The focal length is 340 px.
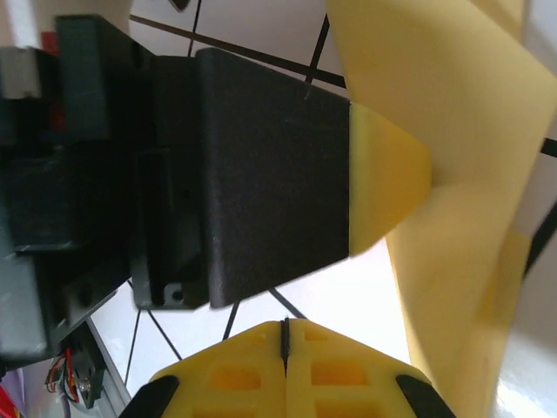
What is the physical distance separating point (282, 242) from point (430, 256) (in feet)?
0.20

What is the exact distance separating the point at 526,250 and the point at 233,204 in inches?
3.28

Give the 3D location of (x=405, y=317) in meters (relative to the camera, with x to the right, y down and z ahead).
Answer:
(0.045, 0.037, 0.122)

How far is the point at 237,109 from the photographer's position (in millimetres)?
73

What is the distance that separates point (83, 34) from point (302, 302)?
0.13 meters

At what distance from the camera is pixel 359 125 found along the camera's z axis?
7.7 cm

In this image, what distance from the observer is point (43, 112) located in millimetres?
68

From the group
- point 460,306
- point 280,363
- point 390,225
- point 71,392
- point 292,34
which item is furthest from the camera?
point 71,392

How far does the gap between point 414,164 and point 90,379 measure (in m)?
0.40

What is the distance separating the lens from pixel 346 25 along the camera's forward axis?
0.13m

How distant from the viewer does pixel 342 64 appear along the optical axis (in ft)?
0.44

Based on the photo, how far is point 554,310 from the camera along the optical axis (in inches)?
3.65

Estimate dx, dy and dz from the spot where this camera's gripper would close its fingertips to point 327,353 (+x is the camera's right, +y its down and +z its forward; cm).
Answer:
(0.8, -0.5, -2.2)

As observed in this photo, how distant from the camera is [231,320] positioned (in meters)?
0.19

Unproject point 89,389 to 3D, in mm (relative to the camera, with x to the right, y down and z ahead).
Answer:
(-199, 186, 358)

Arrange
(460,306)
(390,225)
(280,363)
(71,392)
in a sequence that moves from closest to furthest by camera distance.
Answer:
1. (280,363)
2. (390,225)
3. (460,306)
4. (71,392)

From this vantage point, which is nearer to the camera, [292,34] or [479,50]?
[479,50]

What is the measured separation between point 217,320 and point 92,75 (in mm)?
165

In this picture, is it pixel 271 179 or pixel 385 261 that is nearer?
pixel 271 179

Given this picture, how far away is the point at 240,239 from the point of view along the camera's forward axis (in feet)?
0.25

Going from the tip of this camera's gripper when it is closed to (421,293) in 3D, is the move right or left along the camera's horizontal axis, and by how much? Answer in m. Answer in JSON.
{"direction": "right", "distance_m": 0.047}

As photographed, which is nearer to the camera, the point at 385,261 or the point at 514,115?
the point at 514,115

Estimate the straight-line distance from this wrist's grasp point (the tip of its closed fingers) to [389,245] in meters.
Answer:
0.06

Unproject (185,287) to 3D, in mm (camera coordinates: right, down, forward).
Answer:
(-23, 19, 86)

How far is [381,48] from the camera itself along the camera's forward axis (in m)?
0.12

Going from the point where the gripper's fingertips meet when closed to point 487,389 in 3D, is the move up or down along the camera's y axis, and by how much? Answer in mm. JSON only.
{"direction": "down", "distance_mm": 20}
